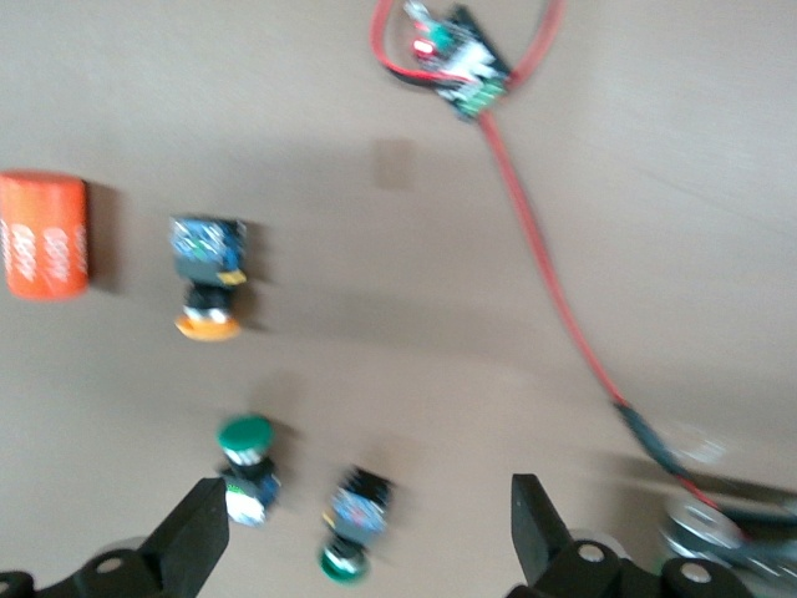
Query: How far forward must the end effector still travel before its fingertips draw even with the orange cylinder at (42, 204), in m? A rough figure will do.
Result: ~0.16 metres
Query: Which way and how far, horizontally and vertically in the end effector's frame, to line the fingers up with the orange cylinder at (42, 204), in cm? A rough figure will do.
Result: 23 centimetres left, 11 centimetres up
